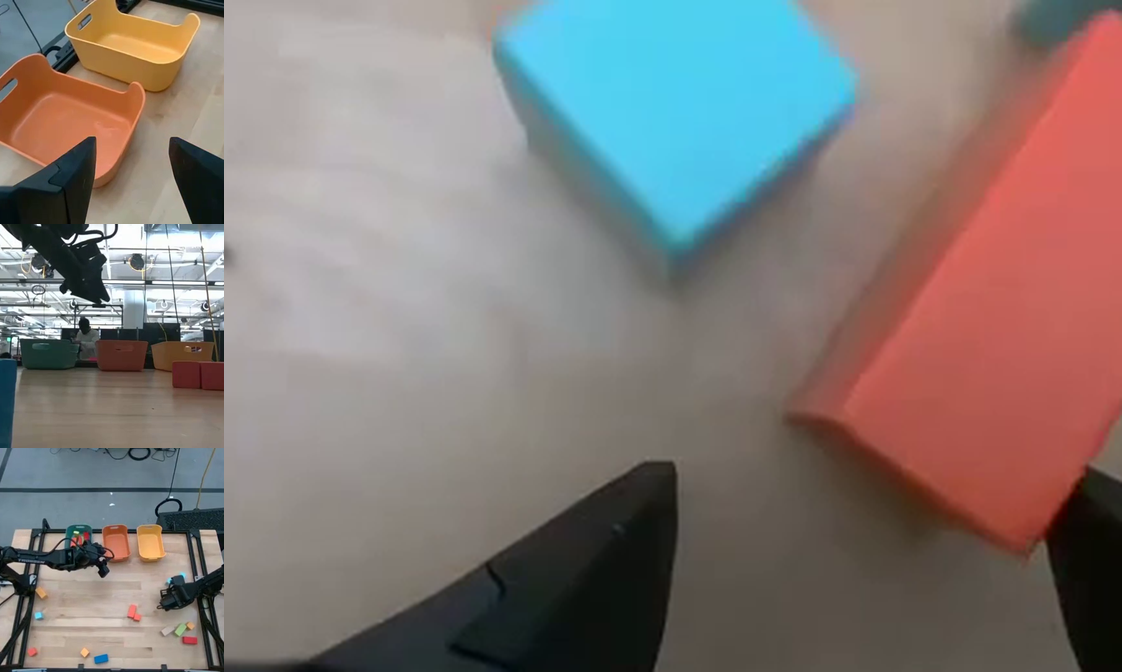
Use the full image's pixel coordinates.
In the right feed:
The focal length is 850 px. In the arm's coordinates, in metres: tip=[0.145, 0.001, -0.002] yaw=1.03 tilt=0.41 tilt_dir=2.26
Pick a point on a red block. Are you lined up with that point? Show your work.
Red block: at (1049, 294)
Going straight down, the gripper lands at: (841, 479)
Error right in the picture ≈ 0.017 m
Error up in the picture ≈ 0.024 m
Picture right, in the arm's axes = (cos(yaw), sin(yaw)) = (cos(1.03), sin(1.03)) = (0.515, 0.857)
Picture up, in the arm's axes = (-sin(yaw), cos(yaw)) = (-0.857, 0.515)
Move = error right · picture right + error up · picture up = 0.017 · (0.515, 0.857) + 0.024 · (-0.857, 0.515) = (-0.012, 0.027) m
New position = tip + move = (0.145, 0.001) + (-0.012, 0.027) = (0.133, 0.028) m
Distance to move = √((-0.012)² + 0.027²) = 0.030 m
Lined up (within 0.02 m)? 0.030 ≥ 0.02, so no
